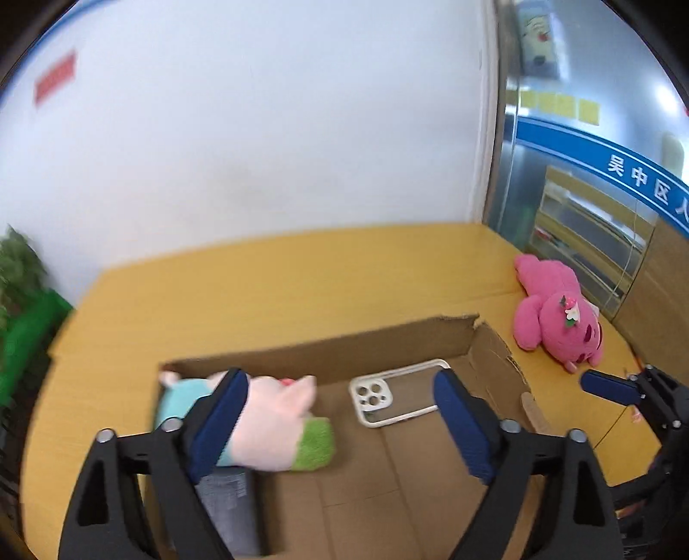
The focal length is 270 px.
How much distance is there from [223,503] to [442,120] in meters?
0.964

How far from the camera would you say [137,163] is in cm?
49.5

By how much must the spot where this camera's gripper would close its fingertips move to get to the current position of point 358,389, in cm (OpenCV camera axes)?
(2.3, 8.8, 20.7)

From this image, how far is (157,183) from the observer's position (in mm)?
553

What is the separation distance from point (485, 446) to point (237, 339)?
0.419 metres

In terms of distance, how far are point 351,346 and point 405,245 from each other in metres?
0.449

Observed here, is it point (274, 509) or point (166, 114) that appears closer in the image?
point (274, 509)

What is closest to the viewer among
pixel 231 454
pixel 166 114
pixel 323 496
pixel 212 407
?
pixel 212 407

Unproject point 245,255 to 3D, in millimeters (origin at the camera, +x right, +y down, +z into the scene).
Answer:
(-248, -108, 650)

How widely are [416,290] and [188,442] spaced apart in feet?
1.675

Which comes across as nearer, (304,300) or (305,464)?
(305,464)

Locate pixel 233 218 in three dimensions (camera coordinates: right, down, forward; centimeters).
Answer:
(-30.4, -22.3, 68.4)

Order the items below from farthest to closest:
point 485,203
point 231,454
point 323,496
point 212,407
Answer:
point 485,203 > point 323,496 > point 231,454 > point 212,407

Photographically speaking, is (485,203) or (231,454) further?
(485,203)

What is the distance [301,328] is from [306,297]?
3.50 inches

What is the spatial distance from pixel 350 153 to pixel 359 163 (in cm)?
3.9

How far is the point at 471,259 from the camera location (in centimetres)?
64.1

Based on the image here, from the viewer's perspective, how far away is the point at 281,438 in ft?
0.691

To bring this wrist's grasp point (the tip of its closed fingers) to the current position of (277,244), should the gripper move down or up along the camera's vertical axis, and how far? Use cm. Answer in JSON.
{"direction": "up", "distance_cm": 18.0}

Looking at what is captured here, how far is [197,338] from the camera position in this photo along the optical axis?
1.367ft

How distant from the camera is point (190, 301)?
1.640 feet

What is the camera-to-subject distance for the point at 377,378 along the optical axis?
0.348 m

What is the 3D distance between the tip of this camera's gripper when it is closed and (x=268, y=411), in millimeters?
134

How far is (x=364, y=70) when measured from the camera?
1.670 feet

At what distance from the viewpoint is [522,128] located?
0.595 metres

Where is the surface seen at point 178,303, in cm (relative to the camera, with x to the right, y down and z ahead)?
(-35.1, 1.3, 49.5)

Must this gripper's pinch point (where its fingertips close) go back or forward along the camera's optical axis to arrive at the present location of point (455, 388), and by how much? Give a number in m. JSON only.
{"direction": "back", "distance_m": 0.036}
